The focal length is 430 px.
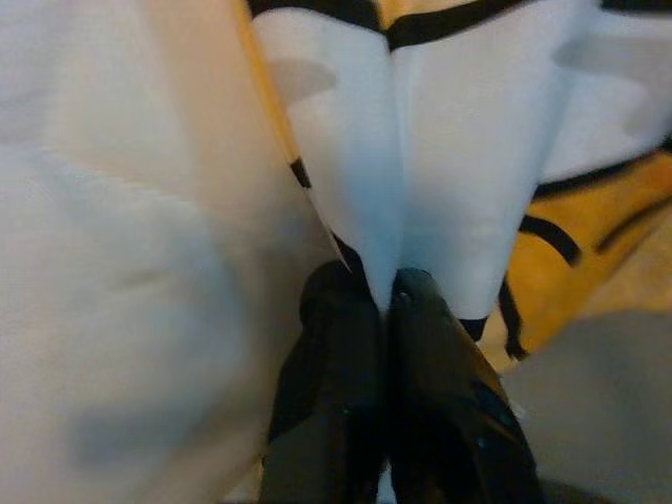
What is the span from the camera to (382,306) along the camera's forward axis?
74 mm

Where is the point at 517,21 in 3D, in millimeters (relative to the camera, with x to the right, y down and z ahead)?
(32, -42, 77)

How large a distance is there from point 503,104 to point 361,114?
29 millimetres

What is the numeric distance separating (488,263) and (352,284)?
0.035 meters

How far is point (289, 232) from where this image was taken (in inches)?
3.67

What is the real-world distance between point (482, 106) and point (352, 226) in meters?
0.035

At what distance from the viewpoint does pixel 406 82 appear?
0.259 feet

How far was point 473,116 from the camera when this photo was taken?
8.1cm

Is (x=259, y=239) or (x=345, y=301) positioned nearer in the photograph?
(x=345, y=301)

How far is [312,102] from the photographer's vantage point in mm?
69

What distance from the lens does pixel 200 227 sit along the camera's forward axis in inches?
3.41

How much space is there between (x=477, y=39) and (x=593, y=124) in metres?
0.033

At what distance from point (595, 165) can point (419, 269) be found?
0.157ft

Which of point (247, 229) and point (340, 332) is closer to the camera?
point (340, 332)

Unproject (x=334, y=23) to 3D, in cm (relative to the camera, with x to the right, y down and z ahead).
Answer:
(-0.1, -3.6, 6.7)

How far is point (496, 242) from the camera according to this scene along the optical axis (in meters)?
0.091

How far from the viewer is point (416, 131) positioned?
0.081 m

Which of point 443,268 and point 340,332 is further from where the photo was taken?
point 443,268

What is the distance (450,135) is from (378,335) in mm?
41

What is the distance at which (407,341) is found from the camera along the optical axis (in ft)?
0.222

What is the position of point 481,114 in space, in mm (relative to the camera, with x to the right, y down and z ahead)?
(27, -26, 81)
